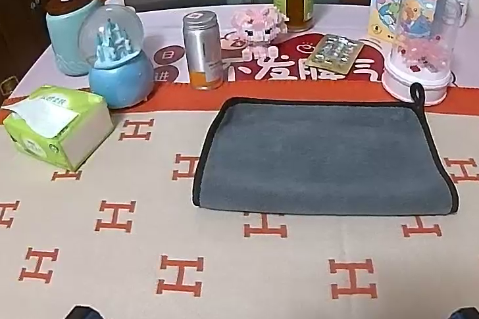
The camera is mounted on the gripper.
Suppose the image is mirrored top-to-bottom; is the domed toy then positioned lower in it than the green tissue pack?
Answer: yes
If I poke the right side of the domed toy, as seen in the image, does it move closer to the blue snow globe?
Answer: yes
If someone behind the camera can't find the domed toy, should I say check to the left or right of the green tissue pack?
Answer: right
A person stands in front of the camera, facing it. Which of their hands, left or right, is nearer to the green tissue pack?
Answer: right
